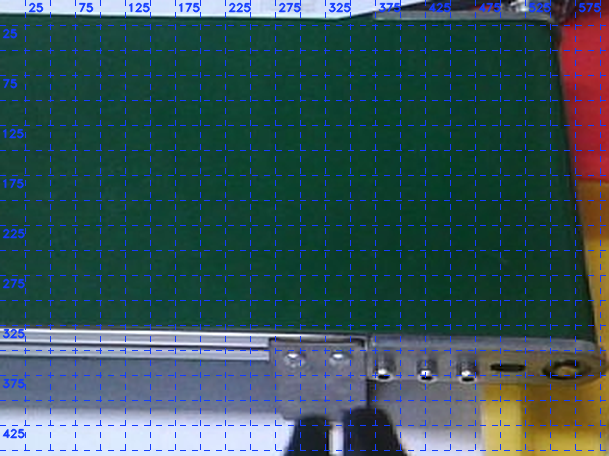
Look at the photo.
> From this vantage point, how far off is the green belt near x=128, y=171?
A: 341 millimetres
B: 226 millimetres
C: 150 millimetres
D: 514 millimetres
A: 341 millimetres
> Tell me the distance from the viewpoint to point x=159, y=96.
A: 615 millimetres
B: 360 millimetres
B: 360 millimetres
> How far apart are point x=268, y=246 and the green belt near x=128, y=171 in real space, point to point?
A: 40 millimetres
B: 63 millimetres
B: 63 millimetres
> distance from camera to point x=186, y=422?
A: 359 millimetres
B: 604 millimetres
A: 359 millimetres
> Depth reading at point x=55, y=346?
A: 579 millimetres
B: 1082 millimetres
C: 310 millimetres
C: 310 millimetres
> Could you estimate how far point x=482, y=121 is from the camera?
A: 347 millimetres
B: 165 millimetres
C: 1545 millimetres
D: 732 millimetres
A: 347 millimetres
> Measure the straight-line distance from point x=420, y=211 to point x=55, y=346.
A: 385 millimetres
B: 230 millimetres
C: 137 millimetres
C: 137 millimetres
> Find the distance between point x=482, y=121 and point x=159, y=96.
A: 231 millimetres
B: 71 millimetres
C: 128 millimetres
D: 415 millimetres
C: 128 millimetres
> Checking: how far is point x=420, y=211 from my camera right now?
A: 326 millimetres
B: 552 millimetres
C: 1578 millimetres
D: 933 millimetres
A: 326 millimetres
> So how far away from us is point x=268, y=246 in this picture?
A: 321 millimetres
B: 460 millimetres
A: 321 millimetres
